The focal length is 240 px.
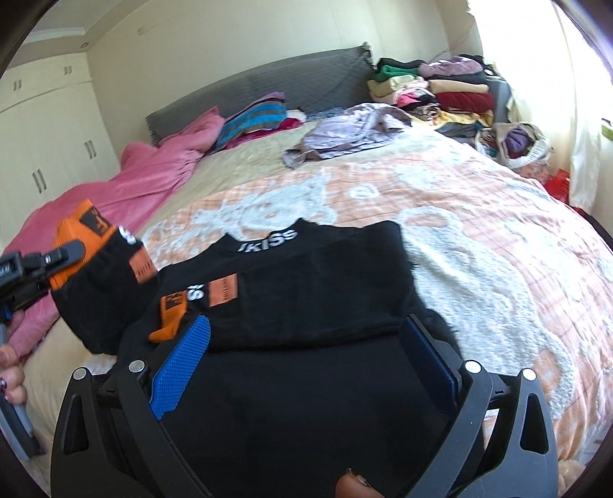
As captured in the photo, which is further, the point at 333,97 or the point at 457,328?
the point at 333,97

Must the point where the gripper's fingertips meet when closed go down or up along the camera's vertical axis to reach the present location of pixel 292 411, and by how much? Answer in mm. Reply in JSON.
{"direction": "down", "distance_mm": 93}

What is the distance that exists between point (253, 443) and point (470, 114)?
1936mm

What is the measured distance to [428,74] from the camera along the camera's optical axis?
115.9 cm

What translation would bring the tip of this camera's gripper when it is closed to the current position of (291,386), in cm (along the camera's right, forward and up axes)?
(-1.3, 4.9, -8.0)

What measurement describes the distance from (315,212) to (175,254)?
301 millimetres

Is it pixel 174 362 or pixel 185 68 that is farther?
pixel 185 68

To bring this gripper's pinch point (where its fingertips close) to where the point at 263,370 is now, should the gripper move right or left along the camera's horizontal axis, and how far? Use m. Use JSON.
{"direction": "left", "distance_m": 0.040}

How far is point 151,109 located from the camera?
68.61 inches

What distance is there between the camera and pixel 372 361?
18.1 cm

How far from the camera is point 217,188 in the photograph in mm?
776

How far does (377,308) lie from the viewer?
22.3 cm

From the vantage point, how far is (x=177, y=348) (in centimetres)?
7.8

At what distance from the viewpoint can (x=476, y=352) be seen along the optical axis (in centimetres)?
15.6

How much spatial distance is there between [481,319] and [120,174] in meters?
1.305

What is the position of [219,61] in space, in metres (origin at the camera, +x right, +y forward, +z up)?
(-0.814, 1.580, 1.809)

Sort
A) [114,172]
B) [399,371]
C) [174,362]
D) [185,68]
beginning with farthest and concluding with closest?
[114,172] > [185,68] > [399,371] > [174,362]

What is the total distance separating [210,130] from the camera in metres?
1.481

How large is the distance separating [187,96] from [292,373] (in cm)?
244.9

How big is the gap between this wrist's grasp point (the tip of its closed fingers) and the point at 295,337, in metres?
0.102

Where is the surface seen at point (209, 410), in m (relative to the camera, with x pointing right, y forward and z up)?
(-0.088, 0.167, -0.147)

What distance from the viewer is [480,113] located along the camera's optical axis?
43.43 inches

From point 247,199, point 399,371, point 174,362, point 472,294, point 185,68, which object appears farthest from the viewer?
point 185,68

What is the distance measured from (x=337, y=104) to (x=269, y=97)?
0.573 meters

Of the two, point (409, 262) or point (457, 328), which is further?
point (409, 262)

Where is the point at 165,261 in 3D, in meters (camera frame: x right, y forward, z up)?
(-0.292, 0.432, -0.020)

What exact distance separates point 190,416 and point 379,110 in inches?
39.04
